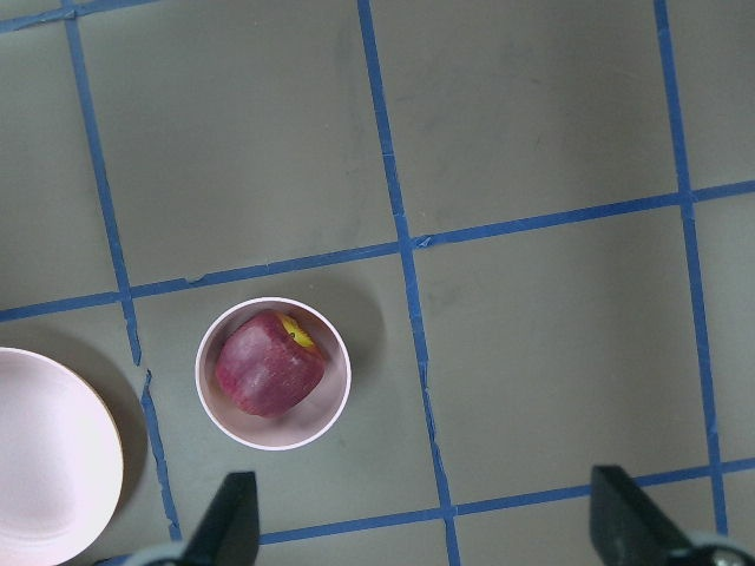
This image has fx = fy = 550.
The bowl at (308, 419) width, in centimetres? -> 12.1
